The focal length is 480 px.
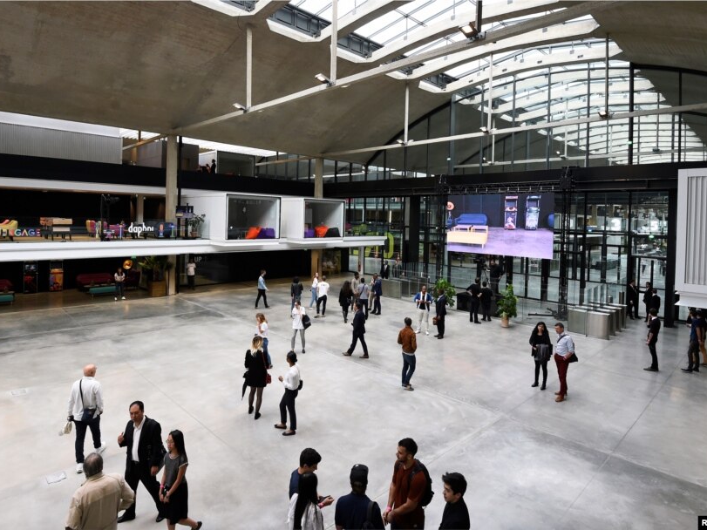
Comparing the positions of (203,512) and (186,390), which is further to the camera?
(186,390)

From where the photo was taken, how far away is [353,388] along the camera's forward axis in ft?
30.5

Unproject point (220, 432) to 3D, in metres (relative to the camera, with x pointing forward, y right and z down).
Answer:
(7.18, -2.02, 2.56)

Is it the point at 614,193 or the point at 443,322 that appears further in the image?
the point at 614,193

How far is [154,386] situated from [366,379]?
4.19 metres

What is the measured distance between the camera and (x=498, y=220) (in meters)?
19.5

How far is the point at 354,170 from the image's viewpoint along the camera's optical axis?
28.6 meters

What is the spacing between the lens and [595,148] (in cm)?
1890

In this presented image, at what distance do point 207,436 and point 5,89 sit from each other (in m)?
14.7

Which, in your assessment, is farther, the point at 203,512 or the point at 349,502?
the point at 203,512

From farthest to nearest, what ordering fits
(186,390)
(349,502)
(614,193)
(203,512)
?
1. (614,193)
2. (186,390)
3. (203,512)
4. (349,502)

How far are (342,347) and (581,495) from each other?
7.26 metres

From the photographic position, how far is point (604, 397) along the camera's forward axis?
9.30 metres

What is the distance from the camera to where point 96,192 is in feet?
64.9

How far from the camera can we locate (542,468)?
6.46 m

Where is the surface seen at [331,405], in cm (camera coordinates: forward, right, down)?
(839, -39, 249)

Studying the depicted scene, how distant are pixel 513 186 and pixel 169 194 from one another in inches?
581

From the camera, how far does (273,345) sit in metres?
12.3

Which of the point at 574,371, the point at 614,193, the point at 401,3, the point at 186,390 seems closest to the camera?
the point at 186,390

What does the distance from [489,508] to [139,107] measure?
18.2 metres

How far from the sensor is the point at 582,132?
768 inches

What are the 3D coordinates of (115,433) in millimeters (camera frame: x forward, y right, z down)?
(7076, -3609, 2557)

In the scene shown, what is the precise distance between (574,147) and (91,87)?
18.4 metres
